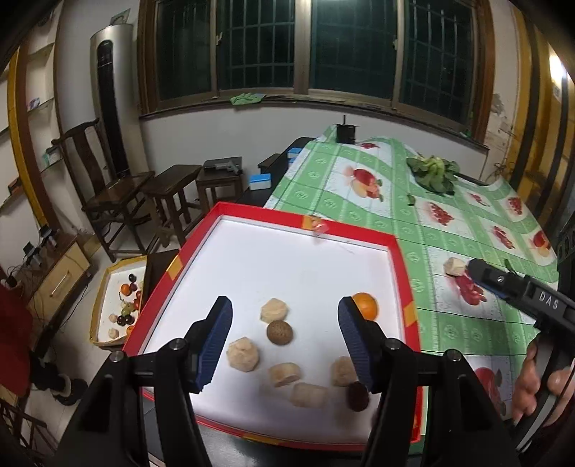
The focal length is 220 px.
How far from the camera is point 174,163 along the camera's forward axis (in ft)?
5.26

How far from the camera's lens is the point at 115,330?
1.425 feet

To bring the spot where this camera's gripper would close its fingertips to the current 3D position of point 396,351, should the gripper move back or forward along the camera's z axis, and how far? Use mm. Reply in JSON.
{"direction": "back", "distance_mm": 63}

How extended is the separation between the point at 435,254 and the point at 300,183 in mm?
265

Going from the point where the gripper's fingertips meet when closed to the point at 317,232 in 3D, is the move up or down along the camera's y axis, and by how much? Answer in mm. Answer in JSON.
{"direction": "up", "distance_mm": 50}

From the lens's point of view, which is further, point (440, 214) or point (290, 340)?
point (440, 214)

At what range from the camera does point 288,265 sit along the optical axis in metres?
0.26

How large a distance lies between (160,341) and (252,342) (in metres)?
0.10

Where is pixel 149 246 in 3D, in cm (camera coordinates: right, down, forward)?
(-90.5, 2.0, 128.6)

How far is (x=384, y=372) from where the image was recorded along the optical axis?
64 mm

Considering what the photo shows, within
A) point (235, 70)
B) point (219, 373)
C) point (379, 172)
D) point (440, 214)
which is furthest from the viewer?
point (235, 70)

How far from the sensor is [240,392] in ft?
0.50

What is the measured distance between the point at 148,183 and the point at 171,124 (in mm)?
602

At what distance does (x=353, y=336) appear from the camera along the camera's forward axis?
89 millimetres

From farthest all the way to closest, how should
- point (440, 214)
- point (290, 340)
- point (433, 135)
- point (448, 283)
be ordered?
1. point (433, 135)
2. point (440, 214)
3. point (448, 283)
4. point (290, 340)

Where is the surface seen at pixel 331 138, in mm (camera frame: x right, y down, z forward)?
(134, -303, 584)

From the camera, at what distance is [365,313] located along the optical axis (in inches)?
7.54

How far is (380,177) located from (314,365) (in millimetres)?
411

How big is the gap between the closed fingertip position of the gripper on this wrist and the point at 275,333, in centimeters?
6.5

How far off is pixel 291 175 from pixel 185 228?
1275 mm

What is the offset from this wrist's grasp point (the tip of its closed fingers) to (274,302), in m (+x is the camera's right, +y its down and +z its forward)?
(-0.010, 0.021, 0.074)

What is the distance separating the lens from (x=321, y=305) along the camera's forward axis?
226mm

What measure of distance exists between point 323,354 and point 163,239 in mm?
1450

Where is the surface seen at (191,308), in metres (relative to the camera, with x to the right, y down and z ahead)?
(-0.097, 0.068, 0.209)

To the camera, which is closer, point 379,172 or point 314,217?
point 314,217

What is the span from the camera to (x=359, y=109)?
44.11 inches

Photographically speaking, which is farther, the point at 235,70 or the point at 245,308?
the point at 235,70
